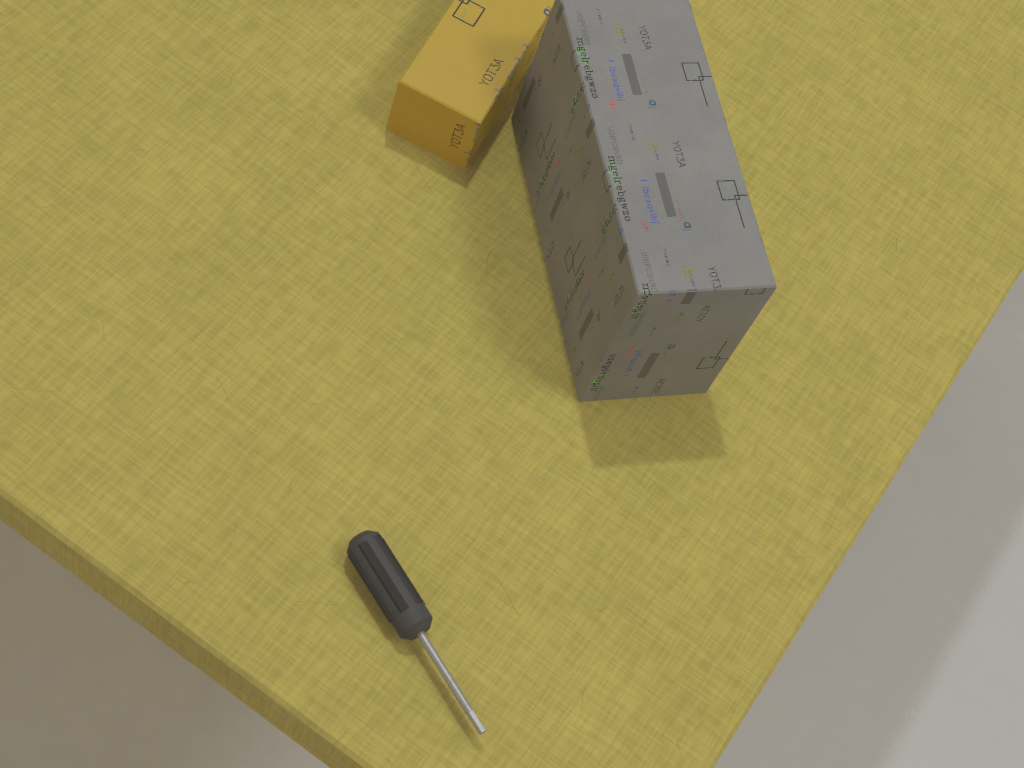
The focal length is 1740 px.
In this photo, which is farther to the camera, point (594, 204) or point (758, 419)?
point (758, 419)

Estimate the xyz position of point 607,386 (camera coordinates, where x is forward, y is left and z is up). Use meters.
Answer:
(0.800, -0.044, -0.001)

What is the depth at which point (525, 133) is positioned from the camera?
86.0cm

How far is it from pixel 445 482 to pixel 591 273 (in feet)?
0.374

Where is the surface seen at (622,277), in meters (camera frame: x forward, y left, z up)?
(0.744, -0.047, 0.045)

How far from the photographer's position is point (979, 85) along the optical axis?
0.969 metres

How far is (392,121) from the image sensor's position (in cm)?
85.3

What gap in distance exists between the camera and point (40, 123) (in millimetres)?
816

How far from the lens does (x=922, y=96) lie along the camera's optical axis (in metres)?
0.955

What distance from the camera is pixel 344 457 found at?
0.768 m

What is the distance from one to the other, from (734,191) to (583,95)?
0.262ft

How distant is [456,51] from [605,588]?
0.891 feet

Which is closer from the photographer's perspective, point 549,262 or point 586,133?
point 586,133

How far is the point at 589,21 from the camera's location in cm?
79.5

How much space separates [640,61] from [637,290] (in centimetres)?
12.4

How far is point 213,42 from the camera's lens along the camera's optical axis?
862 millimetres

